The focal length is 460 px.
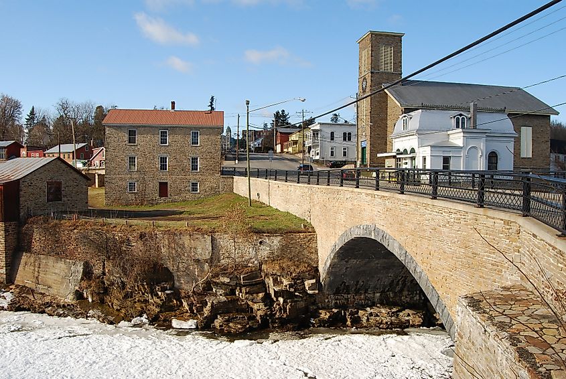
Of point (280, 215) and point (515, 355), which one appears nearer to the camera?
point (515, 355)

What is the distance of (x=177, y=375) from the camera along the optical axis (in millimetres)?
14133

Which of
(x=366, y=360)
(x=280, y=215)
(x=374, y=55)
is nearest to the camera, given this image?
(x=366, y=360)

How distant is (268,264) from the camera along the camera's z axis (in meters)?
21.4

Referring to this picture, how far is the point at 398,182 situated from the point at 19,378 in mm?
12763

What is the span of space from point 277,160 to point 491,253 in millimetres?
56206

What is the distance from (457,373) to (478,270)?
228cm

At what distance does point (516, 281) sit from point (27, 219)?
86.7ft

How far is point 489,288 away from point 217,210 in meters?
24.9

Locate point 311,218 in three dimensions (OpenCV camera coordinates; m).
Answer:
(1.39, 1.44, 22.61)

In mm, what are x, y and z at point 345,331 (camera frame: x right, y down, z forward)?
(2526, 5683, 18406)

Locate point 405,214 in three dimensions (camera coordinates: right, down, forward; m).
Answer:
(3.25, 0.67, 12.15)

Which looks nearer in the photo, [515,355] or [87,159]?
[515,355]

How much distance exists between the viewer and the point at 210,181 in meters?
39.0

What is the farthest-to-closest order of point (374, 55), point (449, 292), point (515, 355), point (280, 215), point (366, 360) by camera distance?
point (374, 55)
point (280, 215)
point (366, 360)
point (449, 292)
point (515, 355)

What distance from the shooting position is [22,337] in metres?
17.3

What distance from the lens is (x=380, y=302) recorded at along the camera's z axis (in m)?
20.6

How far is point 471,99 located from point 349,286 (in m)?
27.6

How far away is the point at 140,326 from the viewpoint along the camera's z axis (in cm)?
1862

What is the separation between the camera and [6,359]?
50.3 feet

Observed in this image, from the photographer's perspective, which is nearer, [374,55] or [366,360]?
[366,360]

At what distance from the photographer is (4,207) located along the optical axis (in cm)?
2555

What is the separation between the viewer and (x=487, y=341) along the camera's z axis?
235 inches
